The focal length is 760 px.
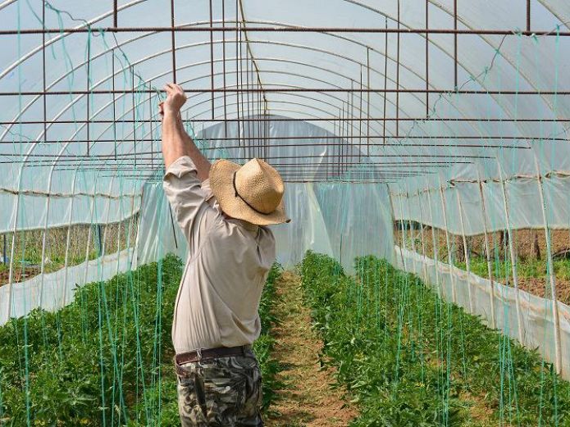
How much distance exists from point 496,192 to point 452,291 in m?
1.88

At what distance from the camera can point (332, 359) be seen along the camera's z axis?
885 cm

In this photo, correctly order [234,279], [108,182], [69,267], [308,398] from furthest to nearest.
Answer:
[108,182] > [69,267] > [308,398] > [234,279]

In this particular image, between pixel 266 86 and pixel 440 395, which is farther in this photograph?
pixel 266 86

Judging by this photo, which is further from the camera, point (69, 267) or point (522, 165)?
point (69, 267)

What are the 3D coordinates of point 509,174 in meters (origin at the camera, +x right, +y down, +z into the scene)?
(3.58, -0.63, 12.00)

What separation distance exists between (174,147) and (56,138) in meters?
11.0

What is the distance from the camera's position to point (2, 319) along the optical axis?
10.8 m

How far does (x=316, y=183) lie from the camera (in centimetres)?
2224

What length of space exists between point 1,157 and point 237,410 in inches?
455

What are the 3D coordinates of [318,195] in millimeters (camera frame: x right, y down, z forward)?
(974, -522, 21937)

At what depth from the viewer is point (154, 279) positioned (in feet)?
50.5

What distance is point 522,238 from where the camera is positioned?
79.5 feet

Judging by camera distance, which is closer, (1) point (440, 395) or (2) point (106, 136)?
(1) point (440, 395)

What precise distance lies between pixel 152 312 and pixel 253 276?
6.90m

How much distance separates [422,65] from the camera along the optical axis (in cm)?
1165

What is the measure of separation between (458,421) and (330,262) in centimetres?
1183

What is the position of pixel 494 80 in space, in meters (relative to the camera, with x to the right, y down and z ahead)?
(2.78, -1.77, 10.03)

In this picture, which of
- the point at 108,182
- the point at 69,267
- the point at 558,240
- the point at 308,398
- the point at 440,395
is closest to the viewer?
the point at 440,395

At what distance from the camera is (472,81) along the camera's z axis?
34.9 feet

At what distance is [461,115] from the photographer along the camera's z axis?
1196 centimetres

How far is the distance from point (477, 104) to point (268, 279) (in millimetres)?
6312

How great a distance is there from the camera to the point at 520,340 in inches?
357
